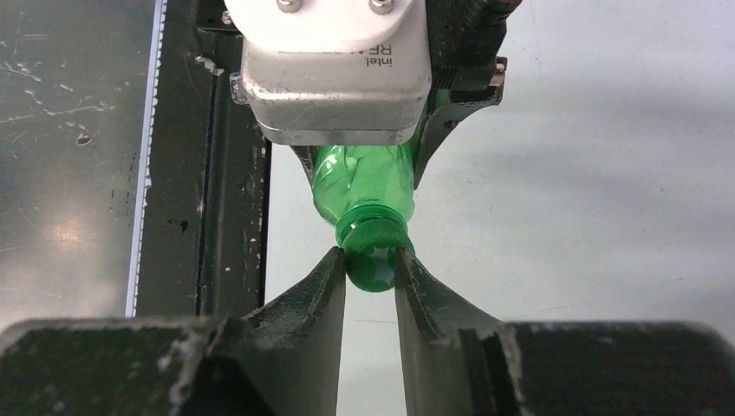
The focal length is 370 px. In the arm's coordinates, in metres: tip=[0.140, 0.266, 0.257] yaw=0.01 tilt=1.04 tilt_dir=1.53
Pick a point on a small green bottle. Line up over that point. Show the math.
Small green bottle: pixel (363, 173)
Going straight down, the gripper lands at: (368, 253)
Gap right in the image ≈ -0.001 m
Gap up in the image ≈ 0.039 m
Image right, in the arm's axes = (cos(yaw), sin(yaw)) = (cos(0.01), sin(0.01)) = (1.000, 0.010)
Image up, in the arm's axes = (-sin(yaw), cos(yaw)) = (-0.010, 1.000)
Move = gap right × image right + gap up × image up = -0.001 × (1.000, 0.010) + 0.039 × (-0.010, 1.000) = (-0.001, 0.039) m
Target = tip + move = (0.140, 0.266) + (-0.001, 0.039) = (0.139, 0.305) m
Length of the move = √((-0.001)² + 0.039²) = 0.039 m
Already lined up (within 0.02 m)? 0.039 ≥ 0.02, so no
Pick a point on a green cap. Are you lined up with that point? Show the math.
Green cap: pixel (371, 227)
Going straight down, the gripper lands at: (368, 253)
Gap right in the image ≈ 0.001 m
Gap up in the image ≈ 0.011 m
Image right, in the arm's axes = (cos(yaw), sin(yaw)) = (cos(0.01), sin(0.01)) = (1.000, 0.010)
Image up, in the arm's axes = (-sin(yaw), cos(yaw)) = (-0.010, 1.000)
Move = gap right × image right + gap up × image up = 0.001 × (1.000, 0.010) + 0.011 × (-0.010, 1.000) = (0.001, 0.011) m
Target = tip + move = (0.140, 0.266) + (0.001, 0.011) = (0.141, 0.277) m
Length of the move = √(0.001² + 0.011²) = 0.011 m
Lined up (within 0.02 m)? 0.011 < 0.02, so yes
